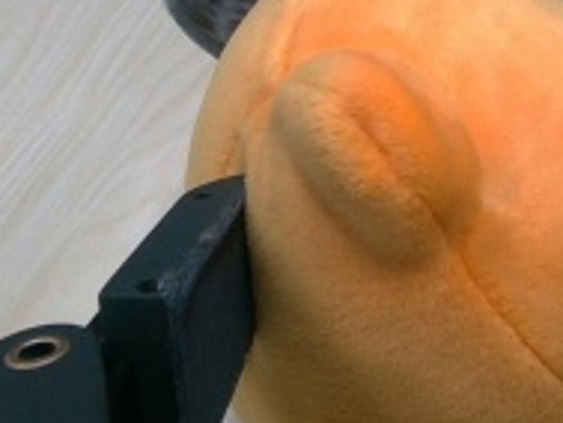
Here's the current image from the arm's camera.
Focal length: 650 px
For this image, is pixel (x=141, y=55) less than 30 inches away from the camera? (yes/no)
yes
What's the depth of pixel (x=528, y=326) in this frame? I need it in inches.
I'd estimate 2.9 inches.
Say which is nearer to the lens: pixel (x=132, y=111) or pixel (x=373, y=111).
It looks like pixel (x=373, y=111) is nearer.
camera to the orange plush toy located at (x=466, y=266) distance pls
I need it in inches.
About 2.9 inches.
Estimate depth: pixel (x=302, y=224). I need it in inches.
It's 3.1 inches away.
